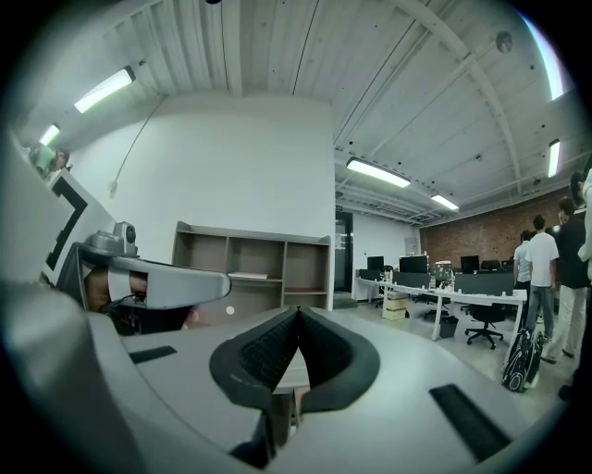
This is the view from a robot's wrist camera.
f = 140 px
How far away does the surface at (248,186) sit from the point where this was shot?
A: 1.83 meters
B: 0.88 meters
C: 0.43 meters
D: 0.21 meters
B
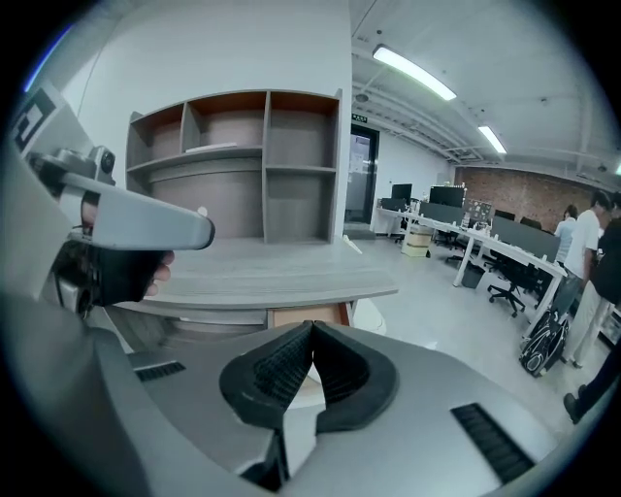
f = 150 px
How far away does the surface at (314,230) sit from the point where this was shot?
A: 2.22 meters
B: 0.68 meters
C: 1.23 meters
B
